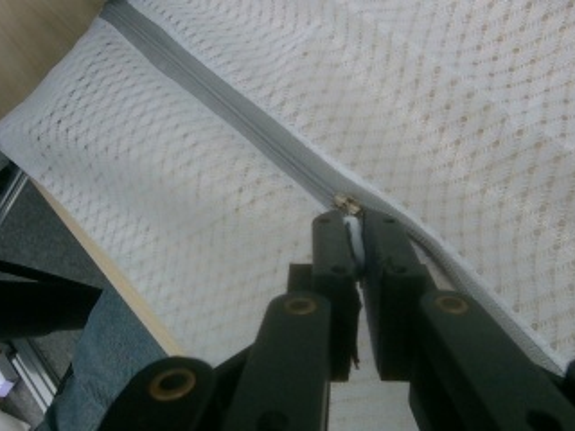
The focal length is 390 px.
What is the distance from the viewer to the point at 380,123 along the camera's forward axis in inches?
5.94

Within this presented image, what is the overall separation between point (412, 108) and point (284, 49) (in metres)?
0.064

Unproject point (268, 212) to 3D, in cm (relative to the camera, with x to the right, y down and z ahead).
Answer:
(-0.8, -0.1, 16.7)

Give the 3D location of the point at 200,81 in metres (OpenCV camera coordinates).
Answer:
(-0.040, -0.063, 0.186)

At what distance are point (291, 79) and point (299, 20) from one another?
27 mm

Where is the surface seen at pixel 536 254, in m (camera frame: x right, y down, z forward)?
(0.084, 0.013, 0.125)

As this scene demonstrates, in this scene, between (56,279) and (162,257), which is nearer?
(162,257)

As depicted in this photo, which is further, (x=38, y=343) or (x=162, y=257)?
(x=38, y=343)

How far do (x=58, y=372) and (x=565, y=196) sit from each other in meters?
1.307

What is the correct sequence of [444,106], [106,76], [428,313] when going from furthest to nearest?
[106,76] → [444,106] → [428,313]

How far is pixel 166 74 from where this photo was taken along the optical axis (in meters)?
0.193

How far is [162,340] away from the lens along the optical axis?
0.186 metres

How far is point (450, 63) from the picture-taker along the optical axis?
0.464 ft

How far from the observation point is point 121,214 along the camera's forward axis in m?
0.188

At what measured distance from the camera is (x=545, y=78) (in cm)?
12.8

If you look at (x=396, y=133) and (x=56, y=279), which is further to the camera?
(x=56, y=279)

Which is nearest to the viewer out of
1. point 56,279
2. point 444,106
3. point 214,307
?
point 444,106

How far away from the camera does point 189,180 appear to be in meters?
0.179

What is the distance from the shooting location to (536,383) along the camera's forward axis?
0.049 meters

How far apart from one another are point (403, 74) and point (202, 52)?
9.7cm

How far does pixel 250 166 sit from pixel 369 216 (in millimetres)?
80

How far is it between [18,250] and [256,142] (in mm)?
1306

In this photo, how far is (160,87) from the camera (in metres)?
0.193
